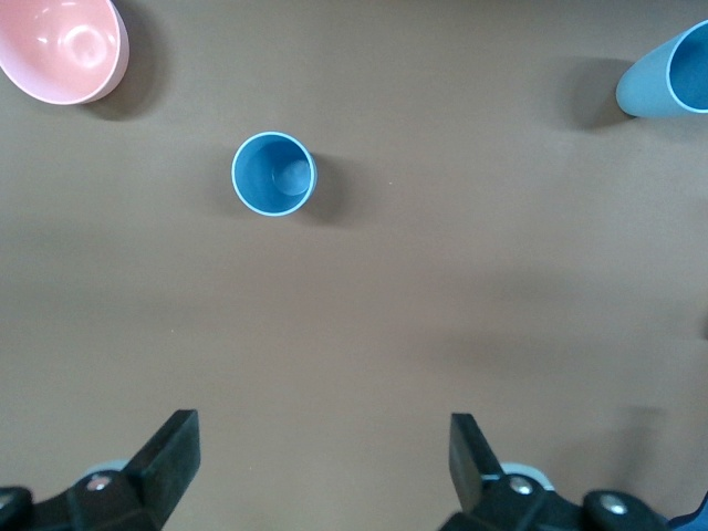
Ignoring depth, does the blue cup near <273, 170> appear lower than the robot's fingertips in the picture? no
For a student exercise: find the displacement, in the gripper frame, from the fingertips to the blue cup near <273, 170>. left by 8.3 cm, up by 13.3 cm and forward by 35.9 cm
